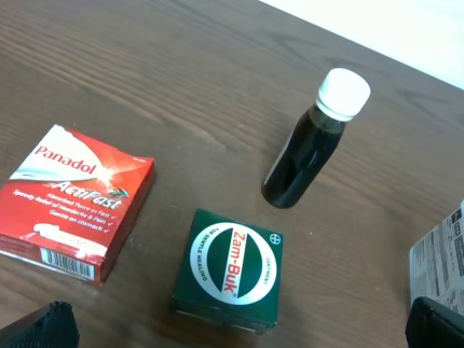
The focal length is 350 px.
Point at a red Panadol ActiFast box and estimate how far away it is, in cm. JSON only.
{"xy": [54, 221], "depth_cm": 19.4}
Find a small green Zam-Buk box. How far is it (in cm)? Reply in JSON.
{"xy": [229, 275], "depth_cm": 21.1}
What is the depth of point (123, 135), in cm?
28.7
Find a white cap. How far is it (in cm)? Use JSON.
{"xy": [344, 89], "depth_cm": 21.8}
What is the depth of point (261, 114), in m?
0.36
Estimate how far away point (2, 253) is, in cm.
20.1
